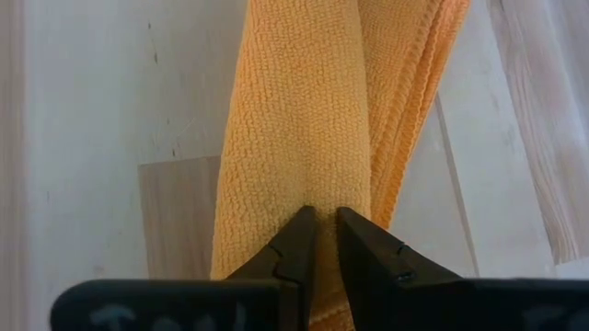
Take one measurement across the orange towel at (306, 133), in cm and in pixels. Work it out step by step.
Physical size ≈ 7.1 cm
Endpoints: (231, 106), (404, 169)
Size in the image = √((404 - 231)² + (169 - 106)²) = 184 px
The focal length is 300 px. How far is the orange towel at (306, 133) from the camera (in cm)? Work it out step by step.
Depth = focal length · physical size / size in the image = 300 · 7.1 / 184 = 11.6 cm
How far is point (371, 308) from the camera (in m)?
0.07
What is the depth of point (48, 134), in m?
0.10
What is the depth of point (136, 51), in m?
0.10
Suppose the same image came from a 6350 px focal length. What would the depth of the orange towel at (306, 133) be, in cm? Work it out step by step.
Depth = focal length · physical size / size in the image = 6350 · 7.1 / 184 = 245.0 cm
